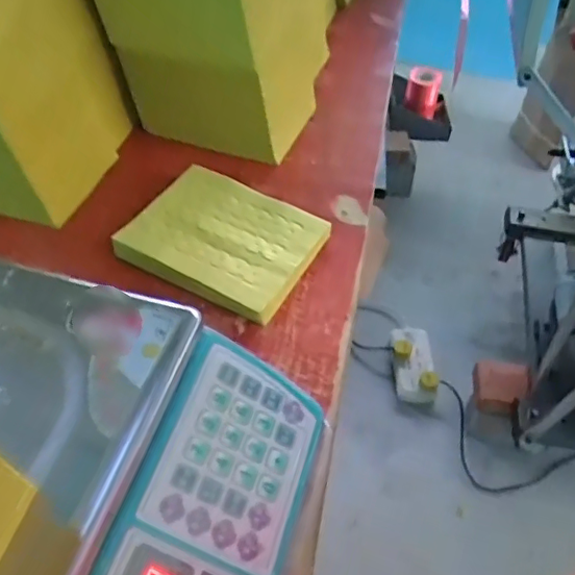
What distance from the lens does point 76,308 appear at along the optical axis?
0.370m

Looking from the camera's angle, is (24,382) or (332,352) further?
(332,352)

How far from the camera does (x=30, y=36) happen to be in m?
0.509

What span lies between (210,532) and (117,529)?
0.052 metres

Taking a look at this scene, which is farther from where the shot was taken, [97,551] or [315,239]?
[315,239]

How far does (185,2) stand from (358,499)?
41.02 inches

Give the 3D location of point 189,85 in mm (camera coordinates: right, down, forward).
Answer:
(-96, -196, 576)

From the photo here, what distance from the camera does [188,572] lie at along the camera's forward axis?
31.9cm

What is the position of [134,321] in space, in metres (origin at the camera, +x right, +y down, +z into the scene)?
(-0.095, 0.021, 0.367)

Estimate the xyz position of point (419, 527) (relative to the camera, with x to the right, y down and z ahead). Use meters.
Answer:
(0.278, 0.506, 1.246)

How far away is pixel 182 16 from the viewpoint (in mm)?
509

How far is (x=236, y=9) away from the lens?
0.486 metres

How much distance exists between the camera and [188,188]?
563mm

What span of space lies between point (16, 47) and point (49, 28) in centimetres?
4.4

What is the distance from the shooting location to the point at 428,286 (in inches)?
64.80

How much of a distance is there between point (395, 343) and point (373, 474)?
1.181 feet

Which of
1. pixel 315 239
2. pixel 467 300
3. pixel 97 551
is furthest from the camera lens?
pixel 467 300

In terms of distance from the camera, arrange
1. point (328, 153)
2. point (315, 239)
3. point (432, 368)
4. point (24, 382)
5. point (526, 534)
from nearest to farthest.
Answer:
point (24, 382)
point (315, 239)
point (328, 153)
point (526, 534)
point (432, 368)

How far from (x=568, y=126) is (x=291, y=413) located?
0.688 m

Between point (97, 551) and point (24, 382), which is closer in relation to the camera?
point (97, 551)

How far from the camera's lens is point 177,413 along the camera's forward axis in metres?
0.355

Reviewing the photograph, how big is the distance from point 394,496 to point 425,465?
0.356ft

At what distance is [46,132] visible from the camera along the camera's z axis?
1.737ft
